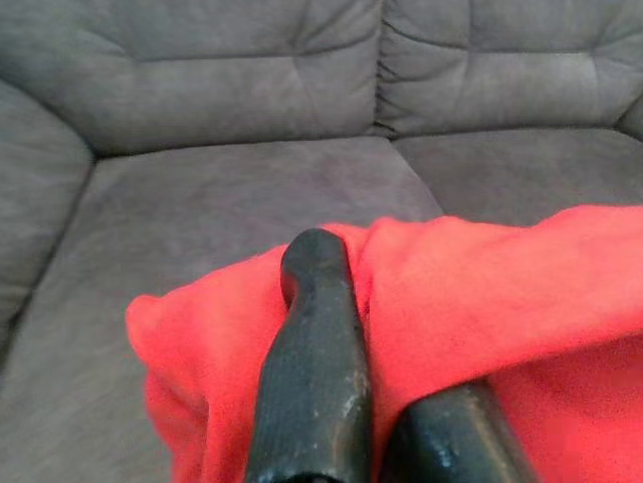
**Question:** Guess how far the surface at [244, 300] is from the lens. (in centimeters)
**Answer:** Approximately 9.6 centimeters

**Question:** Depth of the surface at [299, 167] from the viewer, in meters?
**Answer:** Approximately 0.578 meters

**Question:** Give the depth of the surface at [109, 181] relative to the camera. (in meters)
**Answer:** Approximately 0.547 meters

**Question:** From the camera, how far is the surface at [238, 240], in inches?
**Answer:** Approximately 17.6 inches

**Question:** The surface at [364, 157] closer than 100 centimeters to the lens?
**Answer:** Yes

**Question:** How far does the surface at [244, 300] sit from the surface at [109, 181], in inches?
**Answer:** Approximately 21.1 inches

